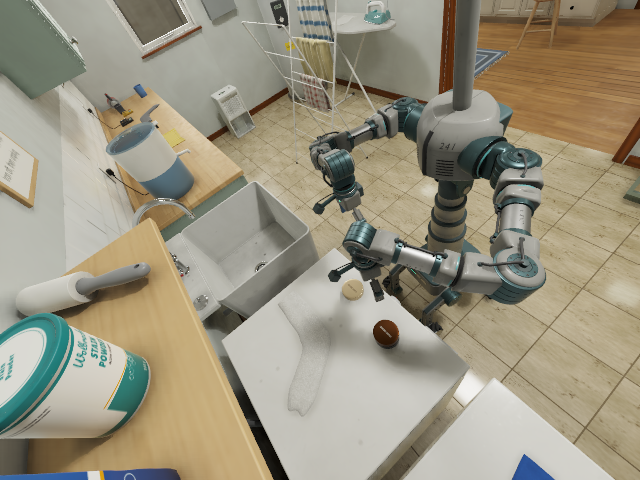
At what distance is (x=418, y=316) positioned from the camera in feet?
5.577

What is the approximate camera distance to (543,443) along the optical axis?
0.626 metres

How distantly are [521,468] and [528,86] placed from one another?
11.016 feet

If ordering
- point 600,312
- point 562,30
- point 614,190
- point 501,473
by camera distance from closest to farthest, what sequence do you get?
point 501,473
point 600,312
point 614,190
point 562,30

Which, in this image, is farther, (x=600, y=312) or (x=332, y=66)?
(x=332, y=66)

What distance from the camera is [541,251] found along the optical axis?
173.4 centimetres

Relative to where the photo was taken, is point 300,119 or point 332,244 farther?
point 300,119

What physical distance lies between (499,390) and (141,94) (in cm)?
374.4

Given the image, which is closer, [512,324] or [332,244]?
[512,324]

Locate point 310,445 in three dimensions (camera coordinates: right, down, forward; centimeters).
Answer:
(-2.6, 55.2, 74.2)

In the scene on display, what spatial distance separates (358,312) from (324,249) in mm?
1295

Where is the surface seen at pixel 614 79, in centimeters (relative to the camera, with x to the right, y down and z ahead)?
(263.6, -143.7, 247.2)

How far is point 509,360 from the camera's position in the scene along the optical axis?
1442mm

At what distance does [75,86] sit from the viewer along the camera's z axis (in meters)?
2.829

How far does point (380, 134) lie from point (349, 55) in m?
3.032

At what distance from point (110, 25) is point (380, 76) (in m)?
2.837

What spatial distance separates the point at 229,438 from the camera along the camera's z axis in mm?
286

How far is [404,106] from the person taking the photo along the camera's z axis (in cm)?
99.1

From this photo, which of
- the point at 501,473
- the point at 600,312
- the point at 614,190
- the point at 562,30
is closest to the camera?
the point at 501,473

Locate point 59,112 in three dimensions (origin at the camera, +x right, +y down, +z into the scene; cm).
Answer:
(-149.2, -73.0, 158.2)

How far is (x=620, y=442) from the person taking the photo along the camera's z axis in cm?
116.7

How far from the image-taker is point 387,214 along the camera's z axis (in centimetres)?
224.8

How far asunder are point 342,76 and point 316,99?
5.711ft
